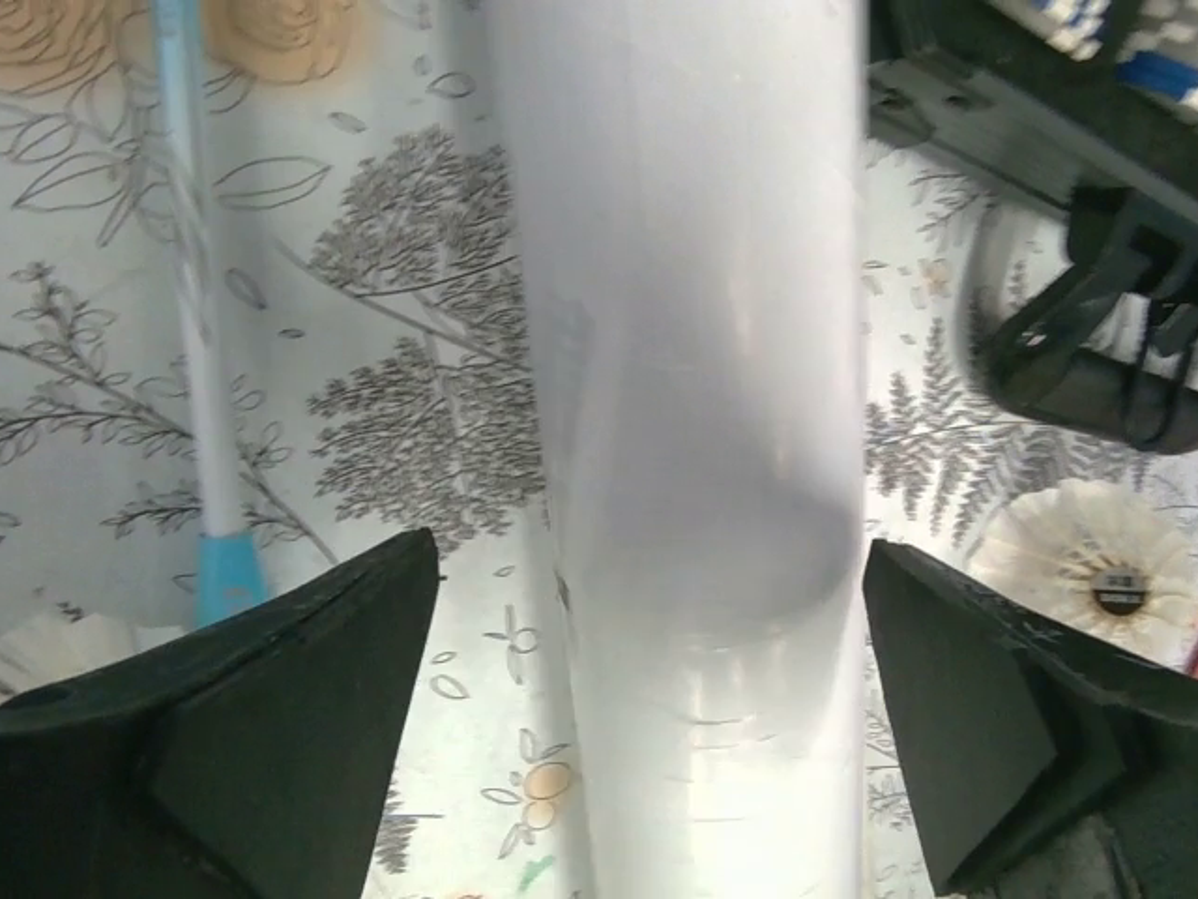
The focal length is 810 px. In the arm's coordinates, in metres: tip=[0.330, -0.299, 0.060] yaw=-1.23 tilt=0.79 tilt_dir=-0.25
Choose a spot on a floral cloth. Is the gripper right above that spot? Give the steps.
Floral cloth: at (30, 501)
Spot straight below the gripper: (649, 559)
Error right in the picture ≈ -0.099 m
Error up in the picture ≈ 0.012 m
Picture right, in the arm's axes = (cos(yaw), sin(yaw)) = (cos(-1.23), sin(-1.23)) = (0.334, -0.942)
Picture up, in the arm's axes = (-sin(yaw), cos(yaw)) = (0.942, 0.334)
Move = error right × picture right + error up × picture up = -0.099 × (0.334, -0.942) + 0.012 × (0.942, 0.334) = (-0.022, 0.097) m
New position = tip + move = (0.330, -0.299) + (-0.022, 0.097) = (0.308, -0.202) m
Length of the move = √((-0.022)² + 0.097²) = 0.099 m
Lined up (within 0.02 m)? 0.099 ≥ 0.02, so no
